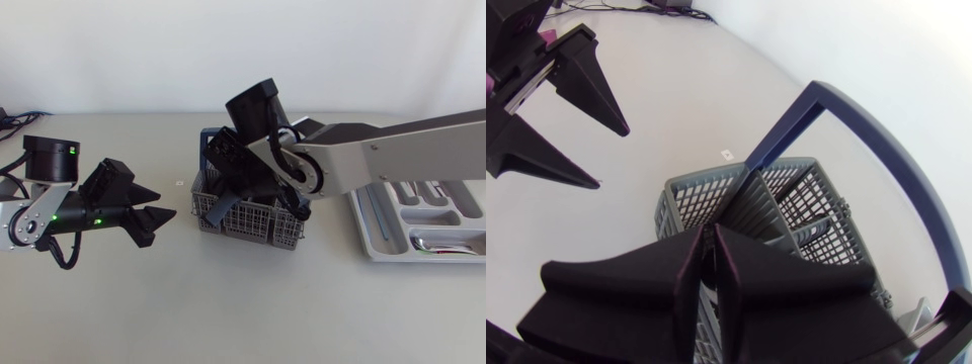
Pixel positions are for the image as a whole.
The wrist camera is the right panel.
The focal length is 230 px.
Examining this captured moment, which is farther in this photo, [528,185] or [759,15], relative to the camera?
[759,15]

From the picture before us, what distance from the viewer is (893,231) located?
394 millimetres

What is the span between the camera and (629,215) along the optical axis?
0.797 ft

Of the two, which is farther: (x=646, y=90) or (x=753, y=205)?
(x=646, y=90)

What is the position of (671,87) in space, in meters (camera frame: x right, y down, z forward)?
(-0.106, -0.178, 0.398)

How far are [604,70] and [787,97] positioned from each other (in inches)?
16.55

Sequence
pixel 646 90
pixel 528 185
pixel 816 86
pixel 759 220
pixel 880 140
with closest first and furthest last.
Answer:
pixel 880 140, pixel 816 86, pixel 759 220, pixel 528 185, pixel 646 90

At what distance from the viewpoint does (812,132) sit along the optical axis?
47.0 centimetres

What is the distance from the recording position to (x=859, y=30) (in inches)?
15.96

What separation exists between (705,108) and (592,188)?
0.965 ft

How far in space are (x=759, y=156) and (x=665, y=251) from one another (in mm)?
117

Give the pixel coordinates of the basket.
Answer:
(802, 207)

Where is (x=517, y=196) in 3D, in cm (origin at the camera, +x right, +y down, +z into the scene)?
(-25.9, 2.3, 19.3)

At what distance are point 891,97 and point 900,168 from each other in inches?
20.45

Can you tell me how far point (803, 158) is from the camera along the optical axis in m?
0.210

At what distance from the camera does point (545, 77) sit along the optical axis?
0.122m

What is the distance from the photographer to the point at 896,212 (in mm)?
433

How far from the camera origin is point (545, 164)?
0.101 meters
